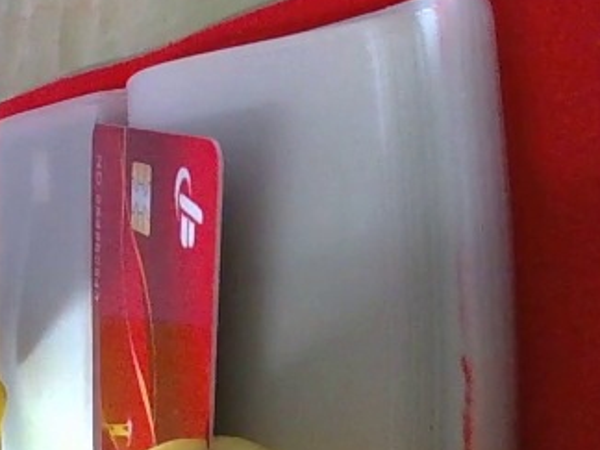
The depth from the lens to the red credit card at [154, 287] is 107 millimeters.
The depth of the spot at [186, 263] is 98 millimeters.
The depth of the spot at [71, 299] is 137 millimeters.
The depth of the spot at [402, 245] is 79 millimeters.
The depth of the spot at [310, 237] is 88 millimeters.
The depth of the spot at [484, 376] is 76 millimeters.
